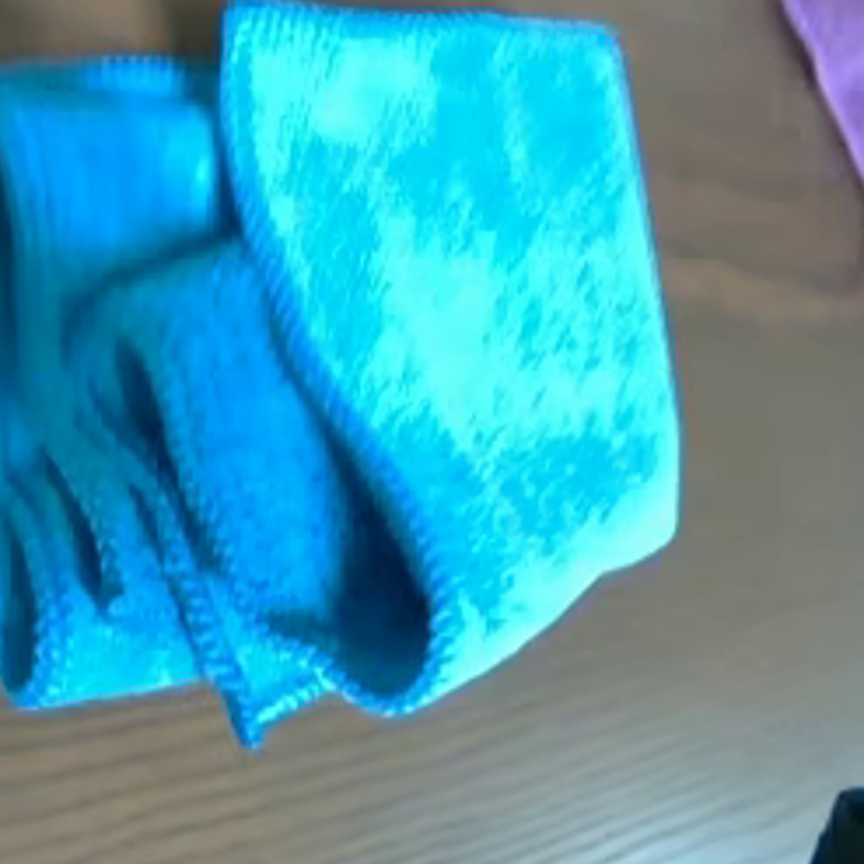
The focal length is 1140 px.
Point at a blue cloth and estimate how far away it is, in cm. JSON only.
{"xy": [295, 271], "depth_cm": 18.8}
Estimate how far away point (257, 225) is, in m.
0.184
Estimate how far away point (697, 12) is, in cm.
35.8
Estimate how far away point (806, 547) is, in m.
0.359
